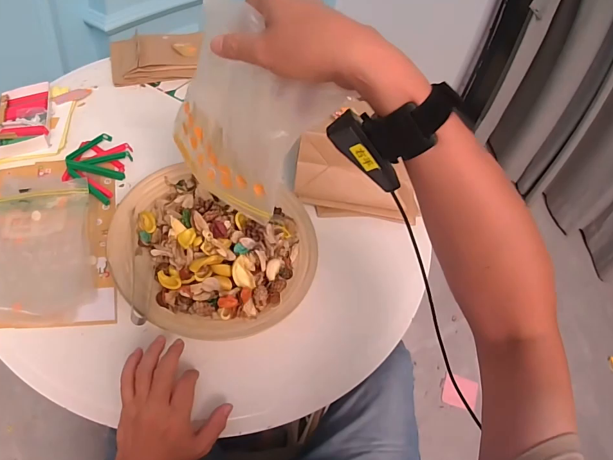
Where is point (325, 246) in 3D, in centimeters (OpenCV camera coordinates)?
(3.2, 2.6, 65.2)

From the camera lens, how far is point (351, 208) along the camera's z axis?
668 mm

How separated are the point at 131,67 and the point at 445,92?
0.75 metres

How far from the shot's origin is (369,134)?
29.7 centimetres

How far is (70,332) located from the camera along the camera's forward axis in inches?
17.39

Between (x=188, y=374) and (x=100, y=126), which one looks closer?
(x=188, y=374)

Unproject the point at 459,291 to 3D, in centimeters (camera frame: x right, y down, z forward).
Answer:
(13.8, 5.2, 32.8)

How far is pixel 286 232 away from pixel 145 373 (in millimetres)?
278

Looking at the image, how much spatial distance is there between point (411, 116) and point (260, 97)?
0.14m

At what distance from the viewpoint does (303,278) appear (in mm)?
545

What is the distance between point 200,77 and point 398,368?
21.36 inches

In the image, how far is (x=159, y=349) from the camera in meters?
0.43

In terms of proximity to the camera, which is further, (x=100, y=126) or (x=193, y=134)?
(x=100, y=126)

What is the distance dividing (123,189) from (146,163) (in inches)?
3.02

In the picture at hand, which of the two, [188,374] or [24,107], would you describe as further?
[24,107]

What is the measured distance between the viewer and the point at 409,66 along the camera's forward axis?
254 mm

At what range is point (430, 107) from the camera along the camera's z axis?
25.7cm

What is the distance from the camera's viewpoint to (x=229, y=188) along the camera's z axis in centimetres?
42.0

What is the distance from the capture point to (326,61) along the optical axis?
257 millimetres

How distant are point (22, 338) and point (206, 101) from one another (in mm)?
403

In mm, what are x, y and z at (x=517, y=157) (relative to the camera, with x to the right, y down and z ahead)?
(1155, -370, 1872)

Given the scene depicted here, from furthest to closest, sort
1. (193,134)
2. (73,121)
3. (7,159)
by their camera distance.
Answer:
(73,121) > (7,159) > (193,134)

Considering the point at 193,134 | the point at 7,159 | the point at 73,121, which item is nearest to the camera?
the point at 193,134
